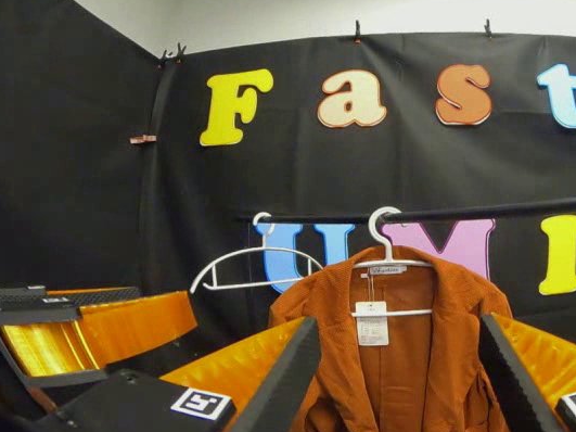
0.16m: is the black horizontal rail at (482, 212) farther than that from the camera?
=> Yes
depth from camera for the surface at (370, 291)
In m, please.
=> 0.53m
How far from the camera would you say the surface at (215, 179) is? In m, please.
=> 1.17m
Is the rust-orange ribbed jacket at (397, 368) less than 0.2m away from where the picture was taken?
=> No
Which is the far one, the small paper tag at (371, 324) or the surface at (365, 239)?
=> The surface at (365, 239)
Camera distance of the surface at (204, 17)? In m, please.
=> 1.68m
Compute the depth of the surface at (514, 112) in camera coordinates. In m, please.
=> 0.88m
